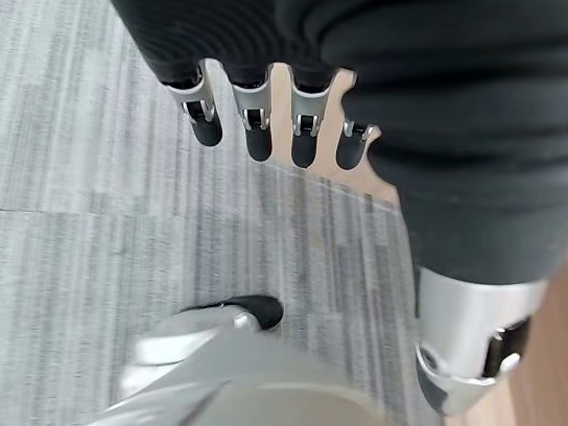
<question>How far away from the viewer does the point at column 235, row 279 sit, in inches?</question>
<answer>23.4 in</answer>
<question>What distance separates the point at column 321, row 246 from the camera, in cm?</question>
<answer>65.9 cm</answer>
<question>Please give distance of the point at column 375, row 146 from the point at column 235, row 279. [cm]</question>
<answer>55.5 cm</answer>
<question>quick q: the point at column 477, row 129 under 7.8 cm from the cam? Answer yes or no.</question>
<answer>yes</answer>
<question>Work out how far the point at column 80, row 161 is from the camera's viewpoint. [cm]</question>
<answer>59.8 cm</answer>
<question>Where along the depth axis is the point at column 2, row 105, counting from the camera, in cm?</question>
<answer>59.9 cm</answer>
